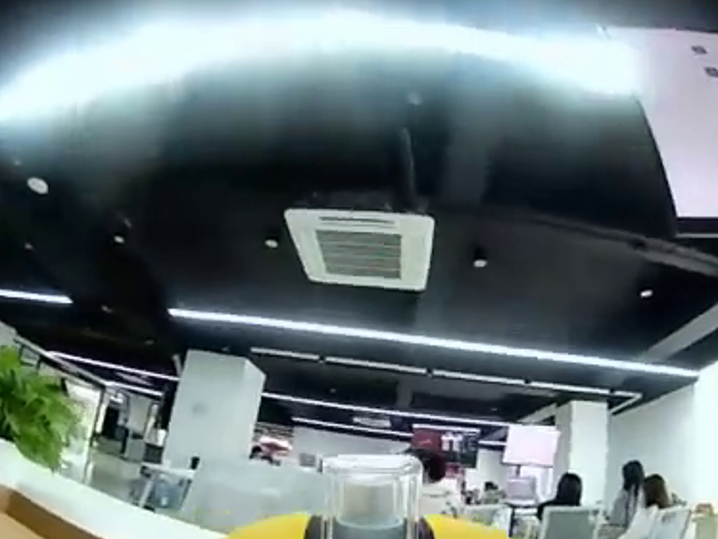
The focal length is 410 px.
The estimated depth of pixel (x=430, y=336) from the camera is 4.06 metres.
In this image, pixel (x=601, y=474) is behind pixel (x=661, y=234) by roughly 1.87 metres.
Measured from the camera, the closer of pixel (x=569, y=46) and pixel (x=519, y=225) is pixel (x=569, y=46).
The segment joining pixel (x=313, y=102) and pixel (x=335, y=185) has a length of 0.63 metres.
